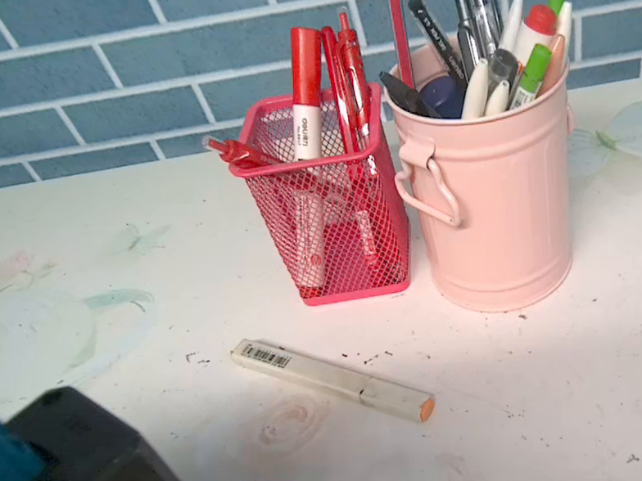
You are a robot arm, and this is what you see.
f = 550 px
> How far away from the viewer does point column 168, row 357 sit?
391 millimetres
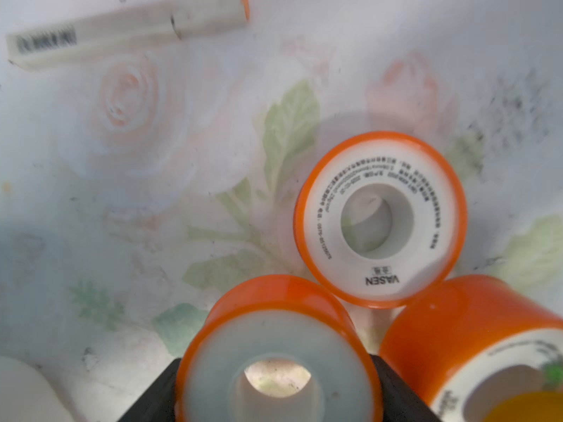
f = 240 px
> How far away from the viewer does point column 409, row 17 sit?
124 millimetres
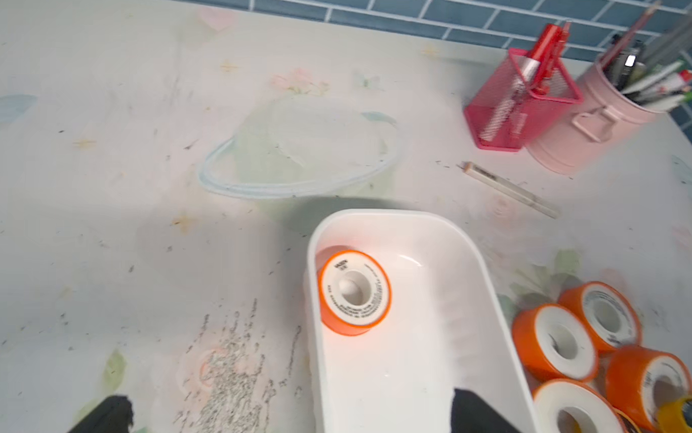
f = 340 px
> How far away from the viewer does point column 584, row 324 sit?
410 millimetres
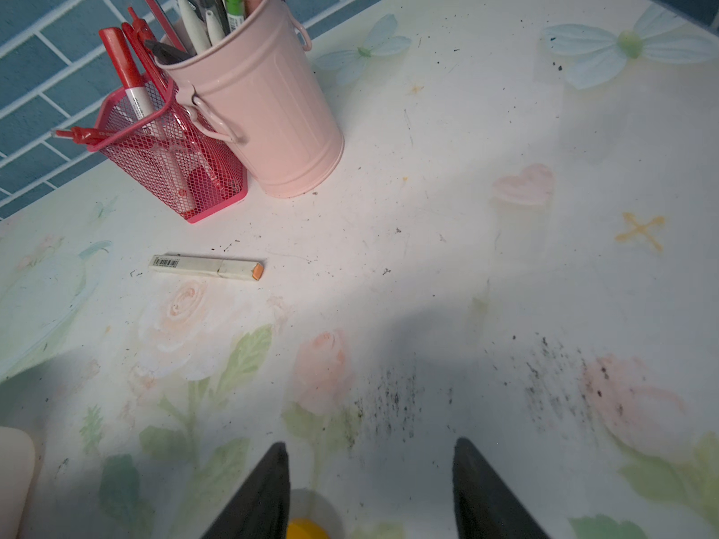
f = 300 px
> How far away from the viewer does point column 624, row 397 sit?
140 millimetres
